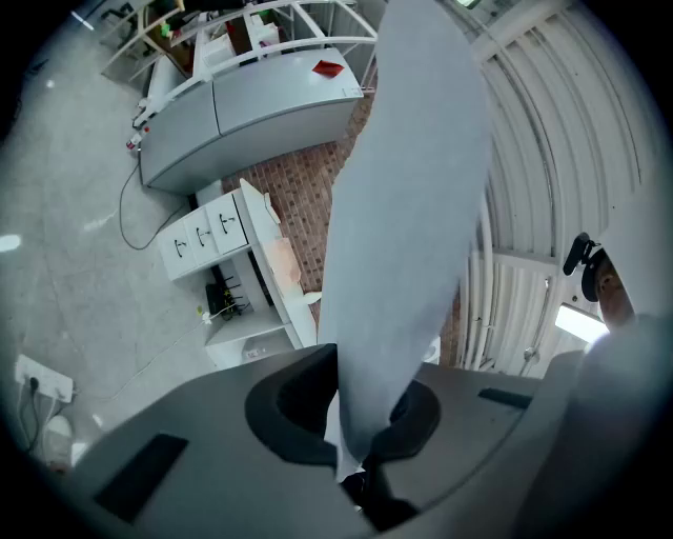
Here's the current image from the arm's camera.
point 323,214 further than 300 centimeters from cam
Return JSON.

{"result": false}

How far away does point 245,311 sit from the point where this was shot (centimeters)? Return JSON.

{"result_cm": 140.2}

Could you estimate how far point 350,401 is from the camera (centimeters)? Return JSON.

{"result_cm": 8.6}

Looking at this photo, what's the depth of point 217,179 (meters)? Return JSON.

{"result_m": 1.225}

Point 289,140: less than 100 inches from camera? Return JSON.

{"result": true}

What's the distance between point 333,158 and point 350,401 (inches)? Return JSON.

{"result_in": 65.9}

